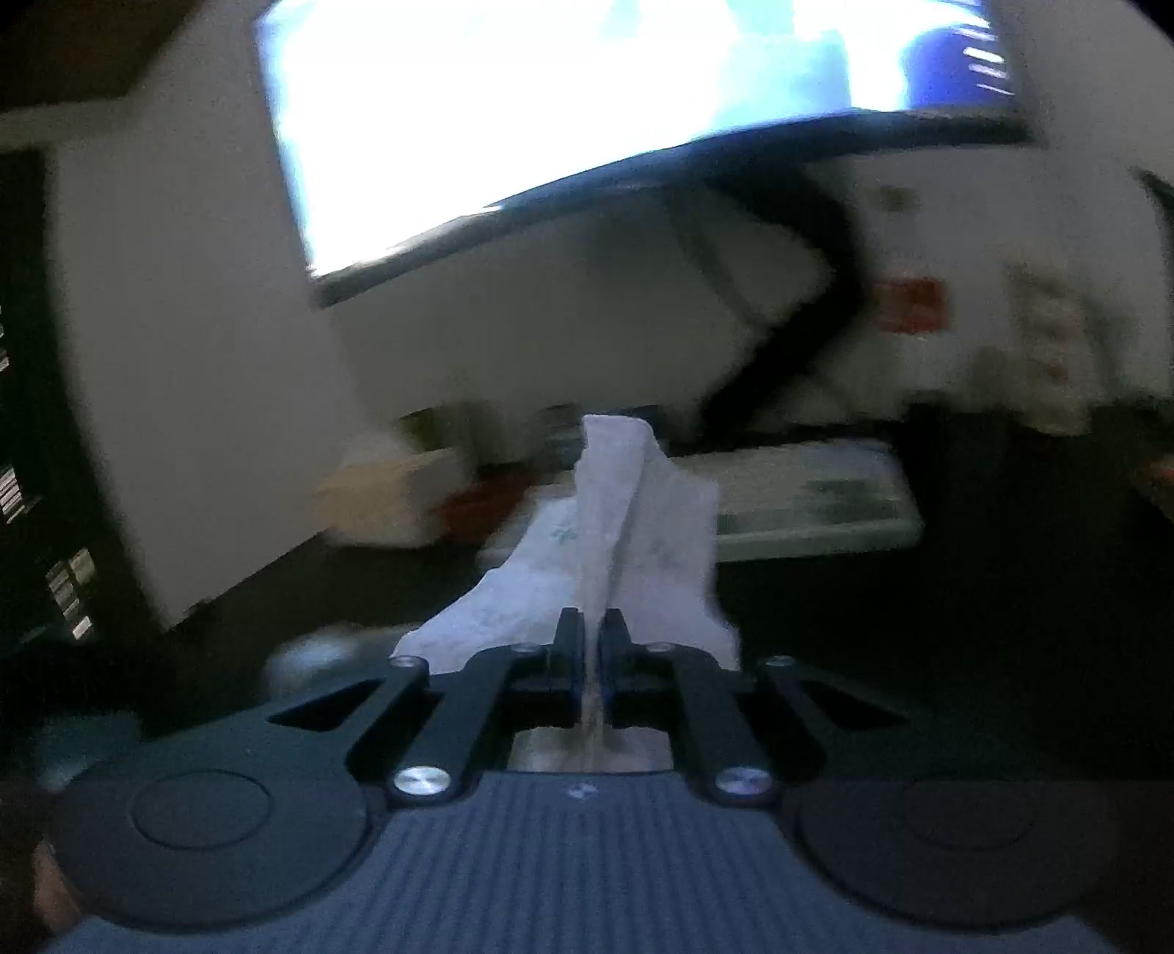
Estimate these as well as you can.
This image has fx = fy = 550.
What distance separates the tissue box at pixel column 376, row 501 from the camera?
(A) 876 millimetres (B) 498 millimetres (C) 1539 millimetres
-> (B)
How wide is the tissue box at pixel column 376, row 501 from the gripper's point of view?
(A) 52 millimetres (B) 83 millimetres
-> (B)
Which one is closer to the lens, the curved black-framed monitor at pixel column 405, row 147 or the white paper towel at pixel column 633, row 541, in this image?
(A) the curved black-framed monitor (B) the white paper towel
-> (B)
